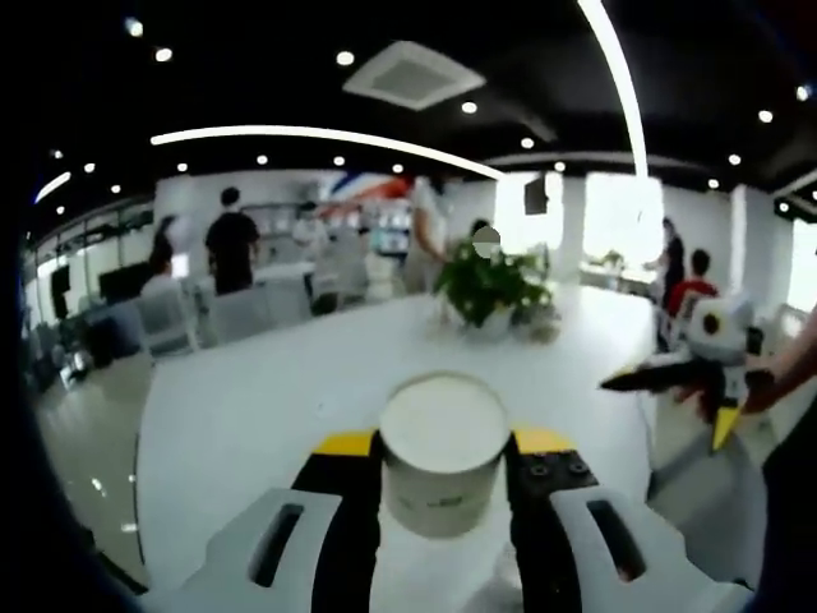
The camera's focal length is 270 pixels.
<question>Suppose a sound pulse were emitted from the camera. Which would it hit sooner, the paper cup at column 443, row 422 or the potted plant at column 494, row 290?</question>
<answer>the paper cup</answer>
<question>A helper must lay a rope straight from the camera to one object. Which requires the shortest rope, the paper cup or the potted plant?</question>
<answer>the paper cup</answer>
